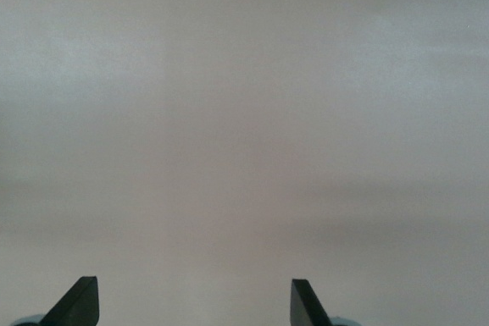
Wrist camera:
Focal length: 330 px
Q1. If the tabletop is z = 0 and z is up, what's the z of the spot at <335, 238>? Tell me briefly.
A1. Its height is 0.0 cm.

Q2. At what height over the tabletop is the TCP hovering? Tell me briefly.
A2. I'd estimate 43.6 cm.

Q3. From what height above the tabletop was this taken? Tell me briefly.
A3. It's 58.7 cm up.

